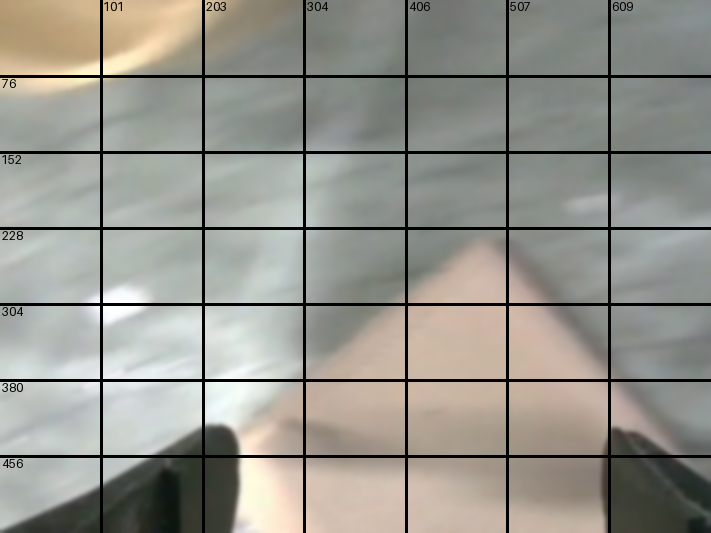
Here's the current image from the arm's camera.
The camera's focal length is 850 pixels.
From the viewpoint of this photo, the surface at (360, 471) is 0.176 metres away.
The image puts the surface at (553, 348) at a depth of 0.162 metres.
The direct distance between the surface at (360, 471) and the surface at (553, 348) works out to 0.049 metres.
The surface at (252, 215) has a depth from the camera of 0.169 metres.
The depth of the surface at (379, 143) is 0.160 metres.
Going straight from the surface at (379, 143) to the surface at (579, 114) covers 0.037 metres.
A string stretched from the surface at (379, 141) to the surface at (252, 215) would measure 0.029 metres.
